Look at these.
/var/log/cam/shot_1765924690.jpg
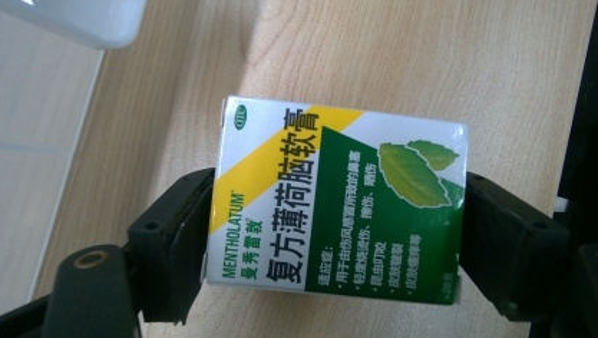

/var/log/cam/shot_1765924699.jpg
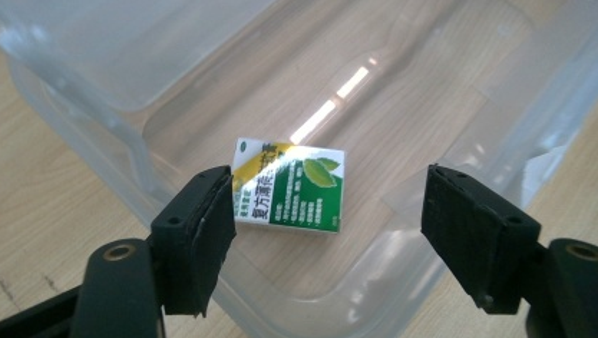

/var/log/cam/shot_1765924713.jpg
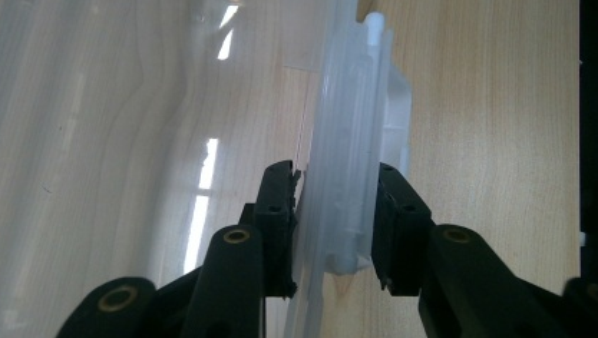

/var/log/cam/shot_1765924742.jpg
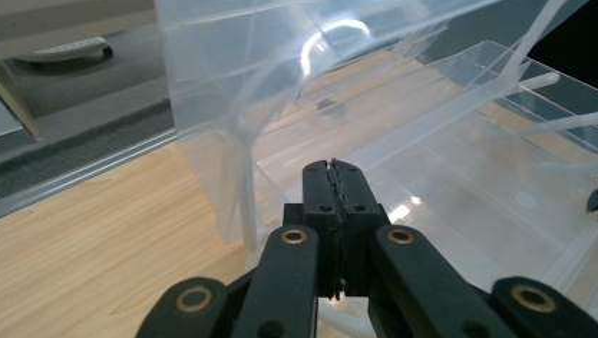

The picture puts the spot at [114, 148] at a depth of 119.2cm.
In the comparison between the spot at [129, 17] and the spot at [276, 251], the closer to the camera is the spot at [276, 251].
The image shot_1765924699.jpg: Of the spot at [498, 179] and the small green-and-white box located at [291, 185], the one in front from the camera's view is the small green-and-white box located at [291, 185].
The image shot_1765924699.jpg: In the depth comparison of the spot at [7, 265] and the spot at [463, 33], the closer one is the spot at [7, 265].
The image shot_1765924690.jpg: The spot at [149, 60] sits 11.7cm from the camera.
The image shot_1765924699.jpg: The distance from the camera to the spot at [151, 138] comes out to 21.6cm.
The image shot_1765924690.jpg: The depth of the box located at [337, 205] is 7.6cm.
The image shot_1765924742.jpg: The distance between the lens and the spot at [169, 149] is 42.5cm.
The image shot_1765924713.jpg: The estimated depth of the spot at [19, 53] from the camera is 16.7cm.
